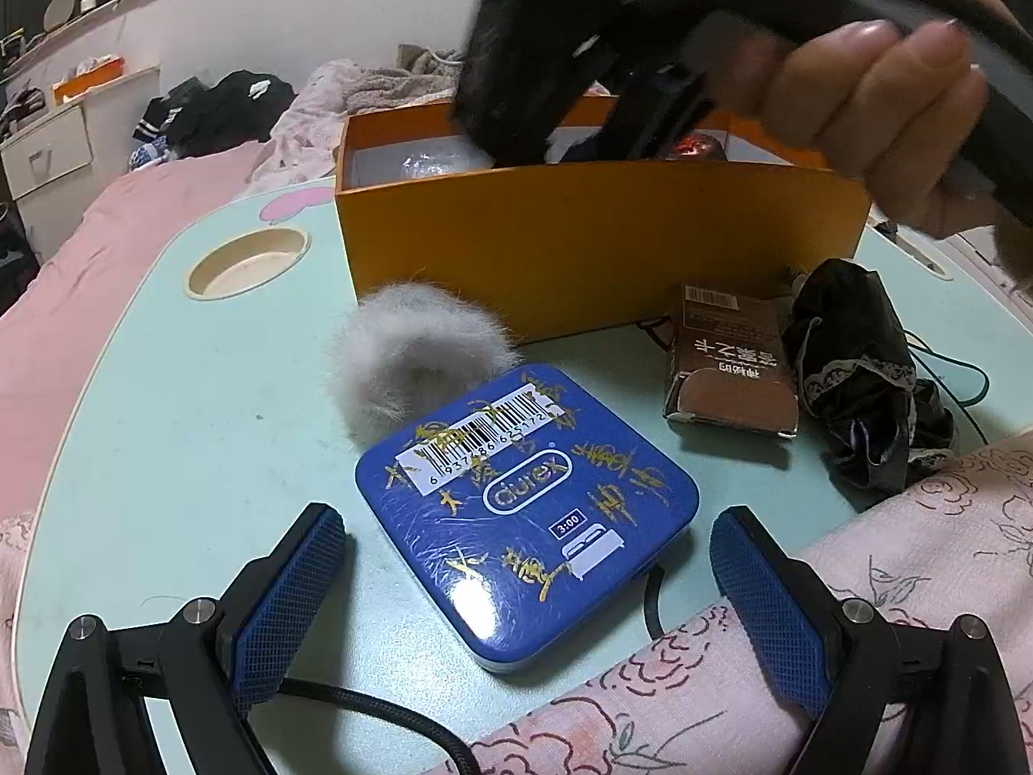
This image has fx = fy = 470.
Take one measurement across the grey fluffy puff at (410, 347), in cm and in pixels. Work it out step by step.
Physical span ≈ 5.0 cm
Edge pixels: (331, 391), (481, 308)
Span in pixels = sqrt((481 - 331)^2 + (391 - 308)^2) = 171 px
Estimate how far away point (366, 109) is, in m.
0.88
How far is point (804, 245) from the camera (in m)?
0.18
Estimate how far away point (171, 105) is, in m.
0.87
